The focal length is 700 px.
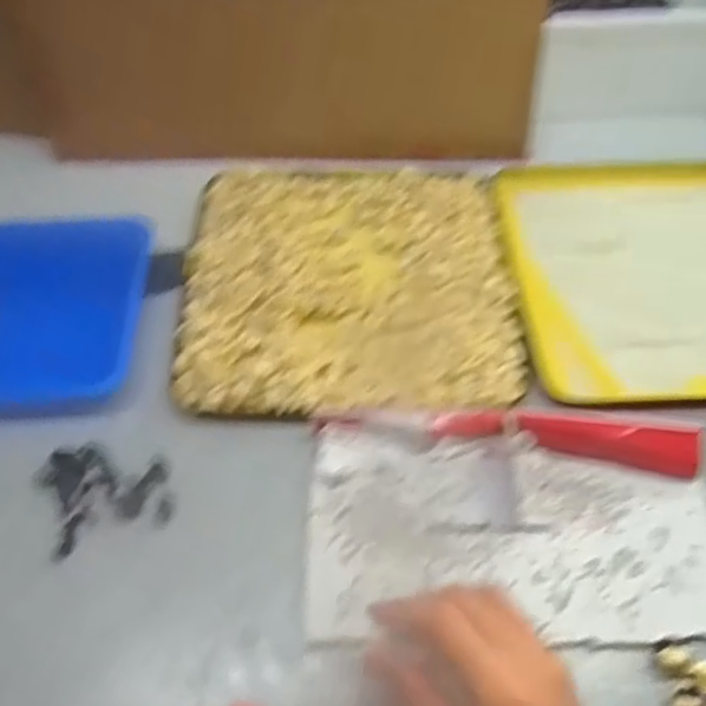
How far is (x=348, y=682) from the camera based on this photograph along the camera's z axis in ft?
1.18

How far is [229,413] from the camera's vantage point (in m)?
0.46

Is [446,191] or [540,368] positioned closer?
[540,368]

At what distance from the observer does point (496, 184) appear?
1.924 ft

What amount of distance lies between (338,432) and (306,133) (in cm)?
32.3

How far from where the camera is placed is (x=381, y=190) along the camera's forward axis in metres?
0.58

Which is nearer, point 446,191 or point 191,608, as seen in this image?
point 191,608

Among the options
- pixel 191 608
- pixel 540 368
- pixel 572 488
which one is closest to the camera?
pixel 191 608

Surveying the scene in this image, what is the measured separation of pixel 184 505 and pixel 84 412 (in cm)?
9.6

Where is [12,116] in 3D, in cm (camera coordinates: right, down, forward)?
(-29.8, -20.7, 61.4)

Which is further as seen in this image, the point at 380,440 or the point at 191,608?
the point at 380,440

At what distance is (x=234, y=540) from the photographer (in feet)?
1.35

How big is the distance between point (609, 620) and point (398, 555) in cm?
11.8

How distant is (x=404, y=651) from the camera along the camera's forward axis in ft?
1.03

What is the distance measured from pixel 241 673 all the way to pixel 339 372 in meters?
0.19

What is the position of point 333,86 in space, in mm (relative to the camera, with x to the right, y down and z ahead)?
(-17, -235, 619)

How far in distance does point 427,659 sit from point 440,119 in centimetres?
47.6

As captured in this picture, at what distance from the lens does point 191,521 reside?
416mm

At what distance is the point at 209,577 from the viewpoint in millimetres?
396

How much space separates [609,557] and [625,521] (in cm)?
2.6

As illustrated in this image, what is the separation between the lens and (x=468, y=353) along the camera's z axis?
1.575ft

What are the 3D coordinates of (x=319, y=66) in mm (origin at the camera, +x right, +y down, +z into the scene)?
(-29, -248, 608)

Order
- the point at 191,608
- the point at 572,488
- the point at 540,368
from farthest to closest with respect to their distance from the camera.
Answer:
the point at 540,368, the point at 572,488, the point at 191,608
